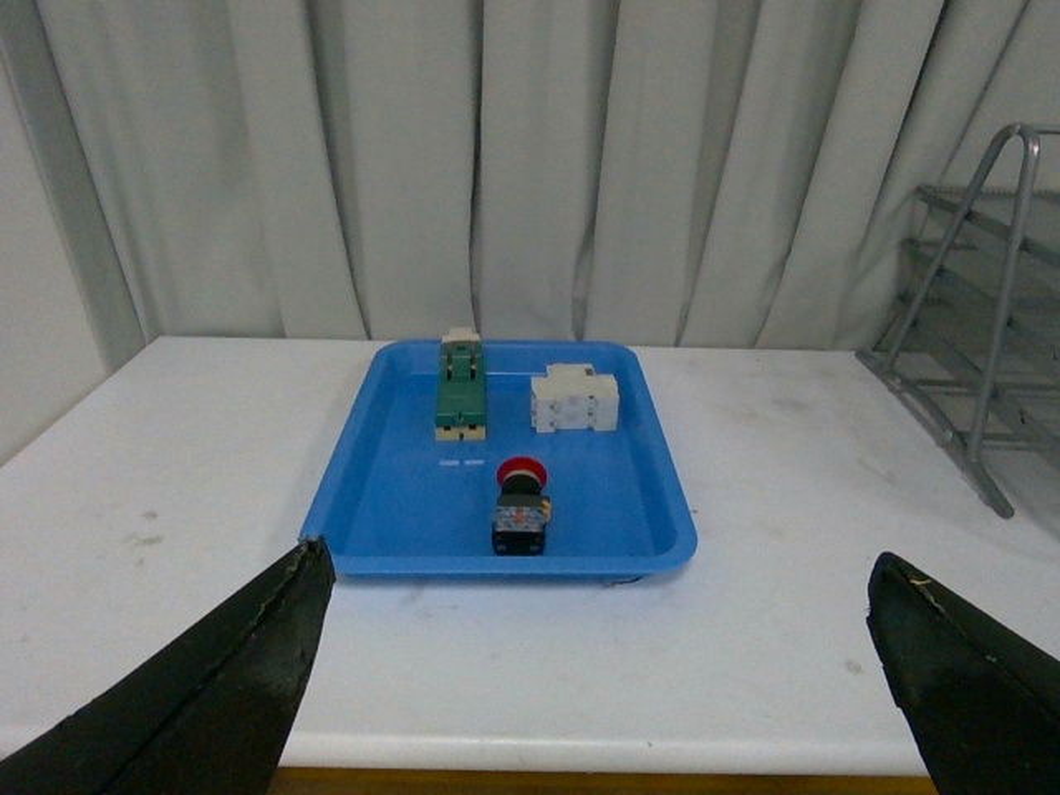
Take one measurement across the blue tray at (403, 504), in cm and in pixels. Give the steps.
Real size ≈ 25.9 cm
Edge pixels: (332, 459), (669, 459)
Size in pixels = 669 - 332 = 337 px
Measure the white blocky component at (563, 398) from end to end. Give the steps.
Real size ≈ 7.7 cm
Edge pixels: (532, 398), (618, 398)
Size in pixels = 618 - 532 = 86 px
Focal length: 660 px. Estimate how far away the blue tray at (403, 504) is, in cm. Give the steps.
Distance = focal length × real size / size in pixels = 660 × 25.9 / 337 = 50.7 cm
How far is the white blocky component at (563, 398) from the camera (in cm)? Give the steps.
Distance = focal length × real size / size in pixels = 660 × 7.7 / 86 = 59.1 cm
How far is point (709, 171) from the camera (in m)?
0.634
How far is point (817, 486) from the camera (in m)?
0.539
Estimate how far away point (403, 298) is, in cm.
70.4
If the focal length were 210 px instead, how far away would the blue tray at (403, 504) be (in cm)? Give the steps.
Distance = focal length × real size / size in pixels = 210 × 25.9 / 337 = 16.1 cm
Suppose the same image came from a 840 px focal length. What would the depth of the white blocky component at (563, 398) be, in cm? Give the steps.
Distance = focal length × real size / size in pixels = 840 × 7.7 / 86 = 75.2 cm
